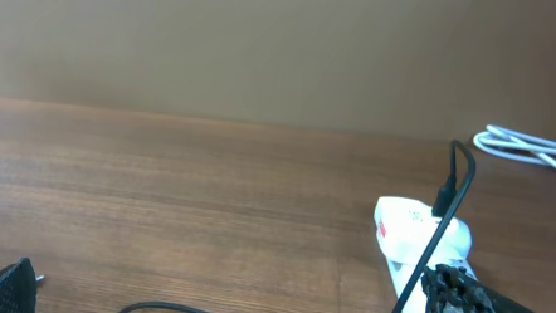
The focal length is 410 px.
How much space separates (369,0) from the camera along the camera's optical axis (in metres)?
0.548

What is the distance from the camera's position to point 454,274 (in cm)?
9.1

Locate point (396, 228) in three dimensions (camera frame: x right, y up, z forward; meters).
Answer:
(0.098, -0.059, 0.358)

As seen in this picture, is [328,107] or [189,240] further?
[328,107]

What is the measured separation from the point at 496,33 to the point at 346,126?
0.761ft

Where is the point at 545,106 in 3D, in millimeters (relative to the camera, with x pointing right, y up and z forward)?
(379, 73, 621)

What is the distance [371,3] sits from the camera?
1.802ft

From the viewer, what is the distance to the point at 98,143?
51.9 centimetres

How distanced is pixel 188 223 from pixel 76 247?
10.5 cm

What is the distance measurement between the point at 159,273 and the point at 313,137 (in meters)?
0.337

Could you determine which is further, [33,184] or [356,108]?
[356,108]

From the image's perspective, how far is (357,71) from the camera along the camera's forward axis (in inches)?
23.44

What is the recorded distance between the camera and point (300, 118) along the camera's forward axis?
632 mm

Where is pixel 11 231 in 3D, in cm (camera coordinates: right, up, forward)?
(-24.6, -7.0, 35.4)

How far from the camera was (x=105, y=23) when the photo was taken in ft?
1.837

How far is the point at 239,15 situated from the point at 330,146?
8.81 inches

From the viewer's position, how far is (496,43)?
57.6 cm

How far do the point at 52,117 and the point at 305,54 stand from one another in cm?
38.3

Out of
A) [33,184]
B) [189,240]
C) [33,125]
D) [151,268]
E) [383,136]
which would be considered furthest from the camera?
[383,136]

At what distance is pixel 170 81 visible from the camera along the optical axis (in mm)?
603

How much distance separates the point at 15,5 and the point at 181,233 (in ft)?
1.457

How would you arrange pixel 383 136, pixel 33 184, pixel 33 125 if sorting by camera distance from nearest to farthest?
pixel 33 184
pixel 33 125
pixel 383 136

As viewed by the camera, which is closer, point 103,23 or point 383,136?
point 103,23
